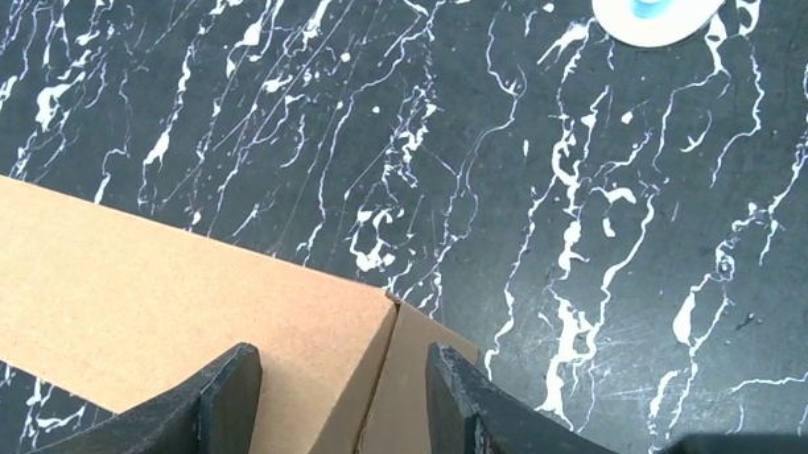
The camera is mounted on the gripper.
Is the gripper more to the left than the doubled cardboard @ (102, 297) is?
no
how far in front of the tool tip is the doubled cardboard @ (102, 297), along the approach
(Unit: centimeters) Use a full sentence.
In the gripper's forward direction, the gap from the tips to the doubled cardboard @ (102, 297) measures 3.0 centimeters.
